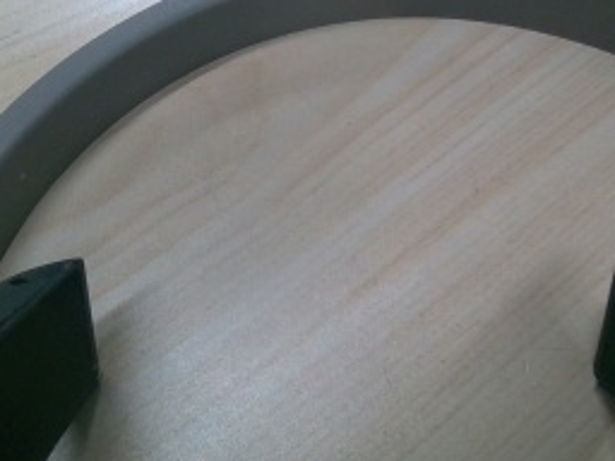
### How long would a straight line from the spot at column 351, row 195 to the spot at column 397, row 342 be? [inches]
distance from the spot at column 351, row 195 to the spot at column 397, row 342 is roughly 1.3 inches

### At what distance from the camera does the spot at column 58, row 30 appear? [inches]
Seen from the camera, the spot at column 58, row 30 lies at a depth of 5.4 inches.

### Depth to the spot at column 568, row 349, please. [inches]
The spot at column 568, row 349 lies at roughly 3.9 inches from the camera.

### For this image, determine the depth of the spot at column 397, row 342. [inches]
In camera coordinates, the spot at column 397, row 342 has a depth of 3.9 inches.

### Next, the distance between the spot at column 13, row 114 and the spot at column 58, row 30. [inches]
From the spot at column 13, row 114 to the spot at column 58, row 30 it is 1.7 inches.

